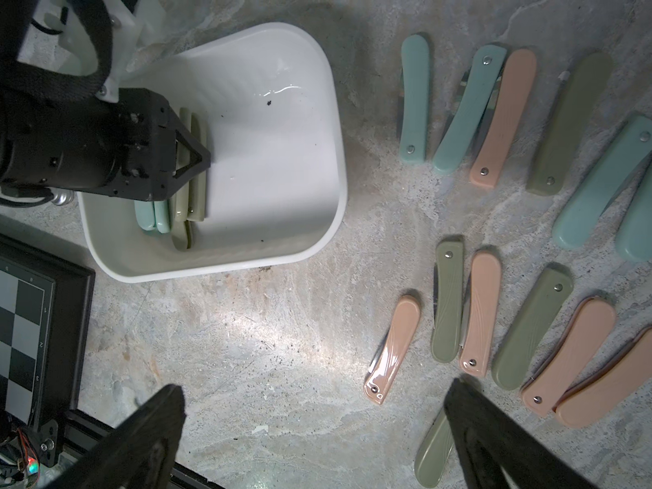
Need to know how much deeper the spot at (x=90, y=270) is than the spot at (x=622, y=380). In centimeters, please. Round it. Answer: 9cm
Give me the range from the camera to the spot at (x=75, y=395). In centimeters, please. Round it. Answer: 34cm
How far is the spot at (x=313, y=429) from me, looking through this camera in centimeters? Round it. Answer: 28cm
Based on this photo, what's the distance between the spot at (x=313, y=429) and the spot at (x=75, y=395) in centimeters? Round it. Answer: 32cm
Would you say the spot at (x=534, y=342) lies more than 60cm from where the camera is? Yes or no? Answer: no
